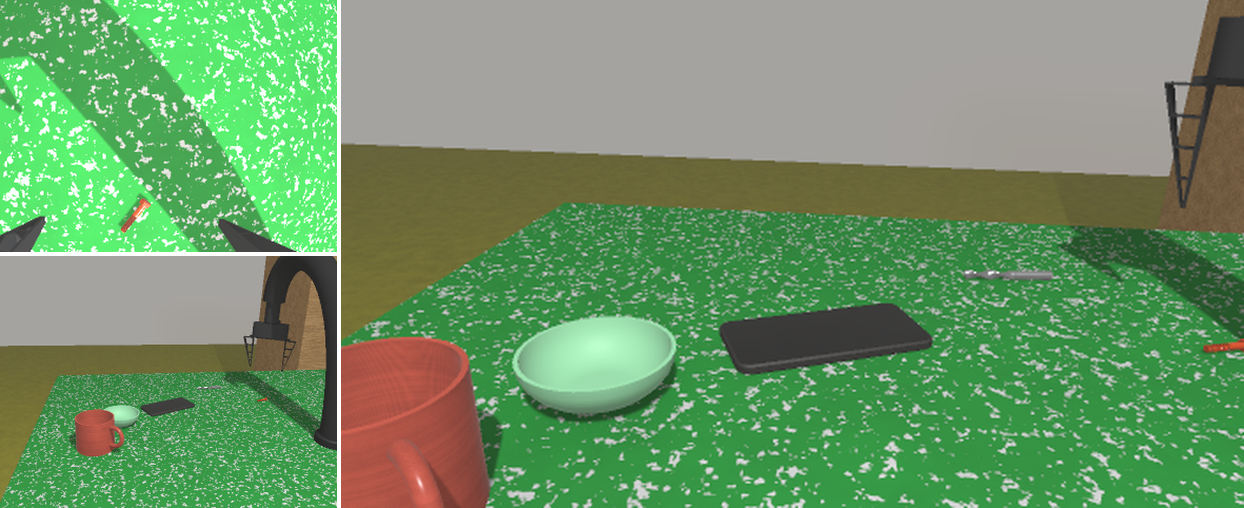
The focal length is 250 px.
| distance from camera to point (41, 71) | 20.7 cm |
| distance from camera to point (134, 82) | 22.5 cm |
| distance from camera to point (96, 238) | 22.6 cm |
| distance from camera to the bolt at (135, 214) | 22.5 cm |
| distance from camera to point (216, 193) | 24.8 cm |
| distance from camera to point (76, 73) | 21.4 cm |
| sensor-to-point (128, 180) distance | 22.9 cm |
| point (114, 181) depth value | 22.7 cm |
